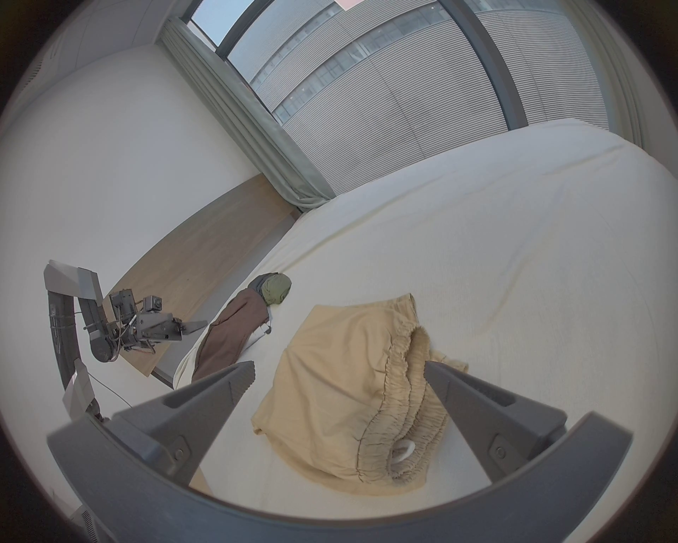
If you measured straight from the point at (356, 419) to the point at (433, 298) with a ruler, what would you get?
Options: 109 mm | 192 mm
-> 192 mm
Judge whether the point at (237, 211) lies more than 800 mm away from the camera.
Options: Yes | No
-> Yes
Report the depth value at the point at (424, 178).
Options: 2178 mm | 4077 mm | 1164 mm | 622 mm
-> 622 mm
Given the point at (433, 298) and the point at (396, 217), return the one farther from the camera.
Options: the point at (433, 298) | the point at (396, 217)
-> the point at (396, 217)
